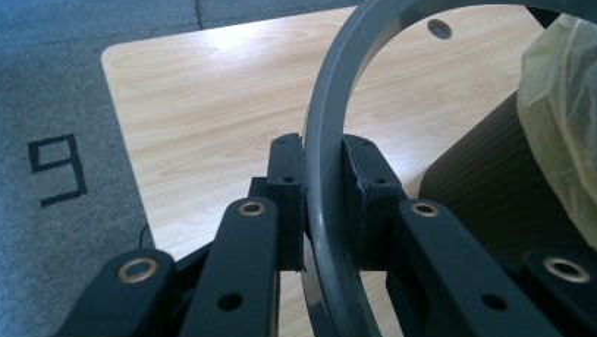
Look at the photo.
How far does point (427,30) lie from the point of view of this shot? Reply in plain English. Point (427,30) appears at a camera distance of 56.8 cm.
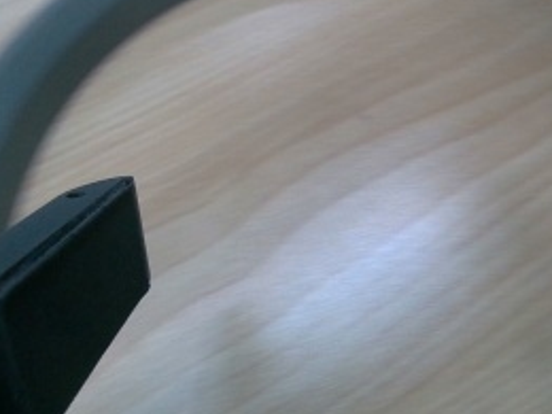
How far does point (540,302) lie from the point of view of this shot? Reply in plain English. Point (540,302) appears at a camera distance of 12.0 cm.
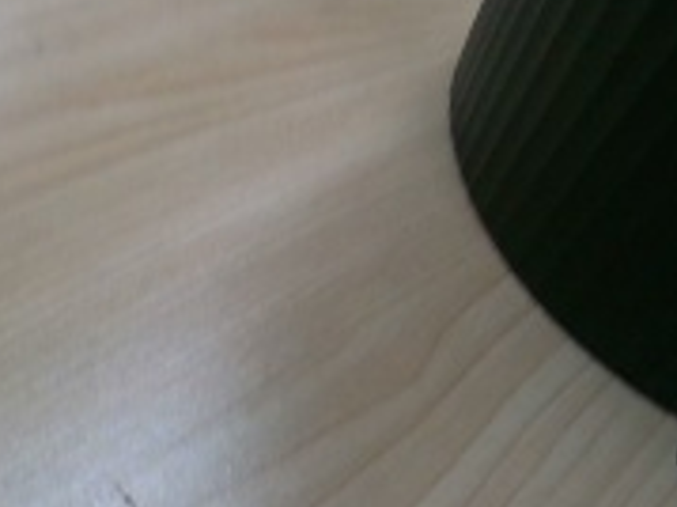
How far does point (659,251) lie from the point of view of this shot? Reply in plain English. Point (659,251) appears at a camera distance of 19.2 cm.
